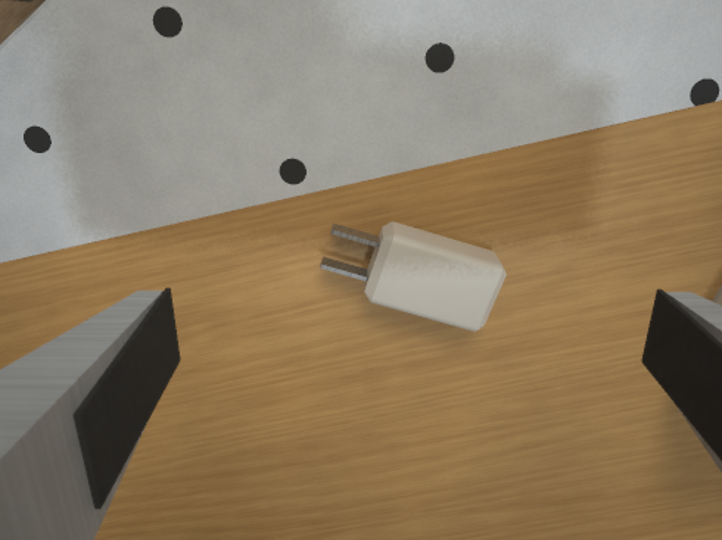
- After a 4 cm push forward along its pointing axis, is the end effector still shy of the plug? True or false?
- True
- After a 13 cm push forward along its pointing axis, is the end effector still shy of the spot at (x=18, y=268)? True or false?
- False
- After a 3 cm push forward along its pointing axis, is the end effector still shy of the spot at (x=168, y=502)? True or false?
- True
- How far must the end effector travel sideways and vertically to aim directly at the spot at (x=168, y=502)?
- 9.1 cm left, 13.0 cm down
